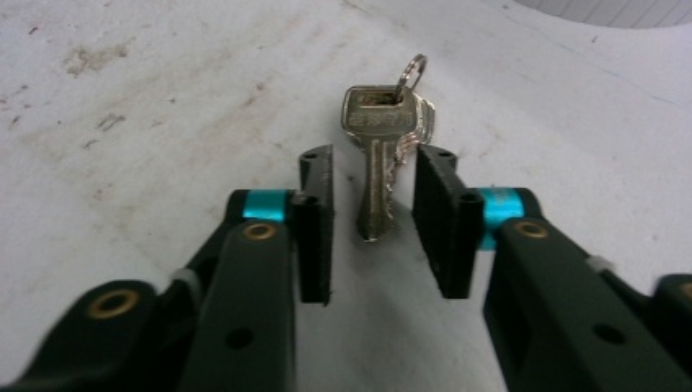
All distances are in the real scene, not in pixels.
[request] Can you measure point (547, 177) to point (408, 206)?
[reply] 5 cm
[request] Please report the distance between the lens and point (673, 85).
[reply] 13 cm
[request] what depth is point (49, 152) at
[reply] 11 cm
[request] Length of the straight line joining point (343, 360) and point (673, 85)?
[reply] 16 cm
